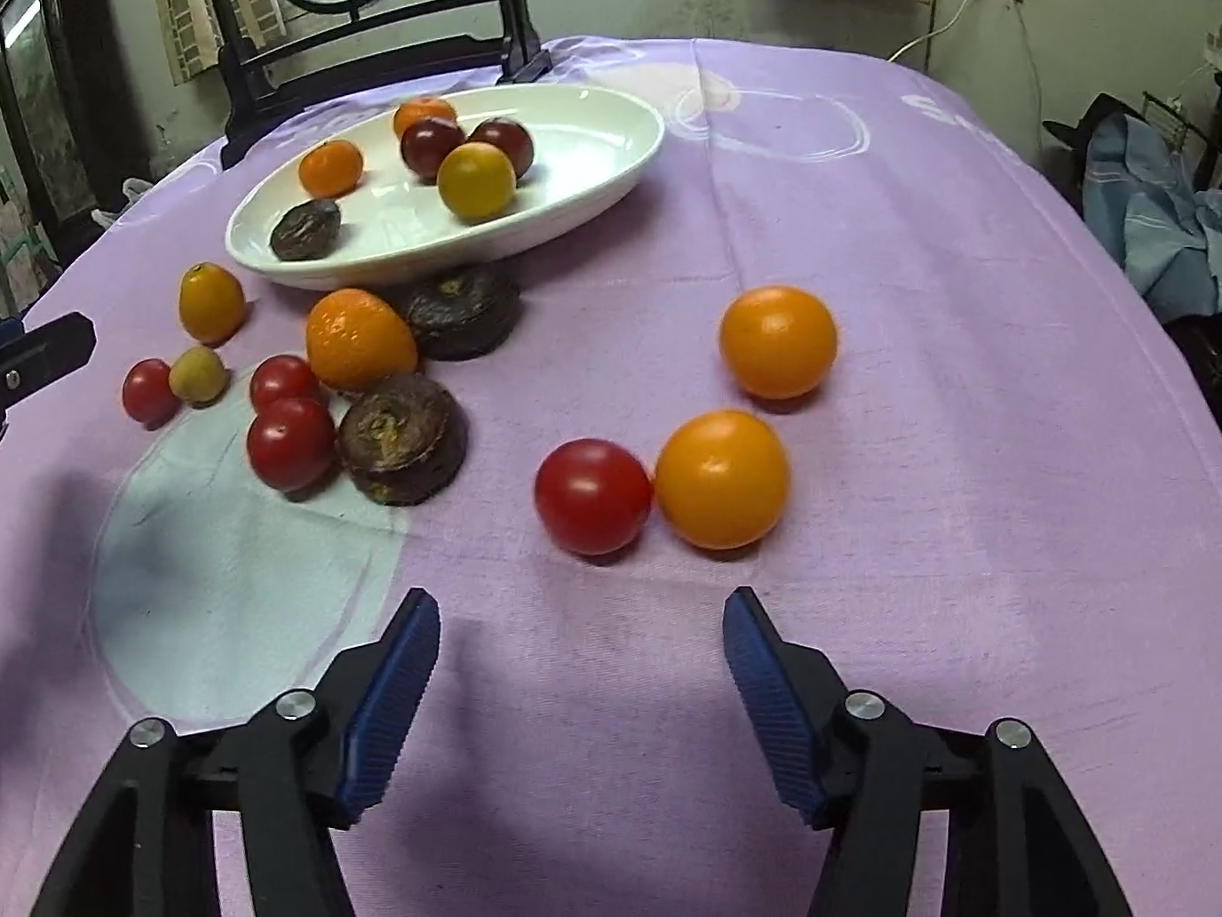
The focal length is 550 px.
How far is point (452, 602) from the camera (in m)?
0.14
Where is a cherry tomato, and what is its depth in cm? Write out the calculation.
Location: (591, 488)
Opposite edges: (567, 442), (620, 548)
Apparent size = √((620 − 567)² + (548 − 442)²) = 119 px
Actual size ≈ 3.0 cm
Depth = focal length × actual size / apparent size = 550 × 3.0 / 119 = 13.9 cm
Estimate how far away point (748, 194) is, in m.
0.25
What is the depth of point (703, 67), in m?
0.39
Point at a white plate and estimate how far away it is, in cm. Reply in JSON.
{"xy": [597, 139], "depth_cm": 30.2}
